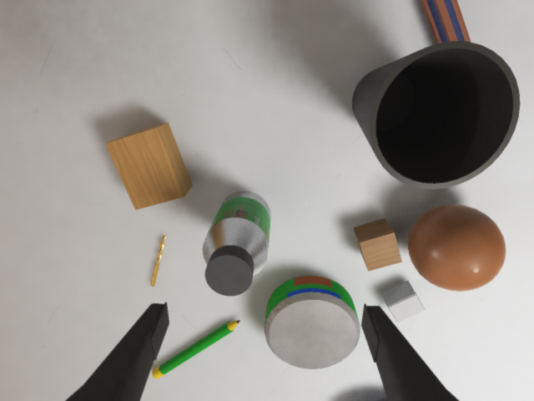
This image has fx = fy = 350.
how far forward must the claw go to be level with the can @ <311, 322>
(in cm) about 12.9 centimetres
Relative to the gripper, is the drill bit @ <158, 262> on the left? yes
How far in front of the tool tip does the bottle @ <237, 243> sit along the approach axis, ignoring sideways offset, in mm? about 89 millimetres
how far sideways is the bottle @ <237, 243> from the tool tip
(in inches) left 0.7 inches
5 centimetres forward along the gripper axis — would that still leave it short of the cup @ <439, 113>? yes
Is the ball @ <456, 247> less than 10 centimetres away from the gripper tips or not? no
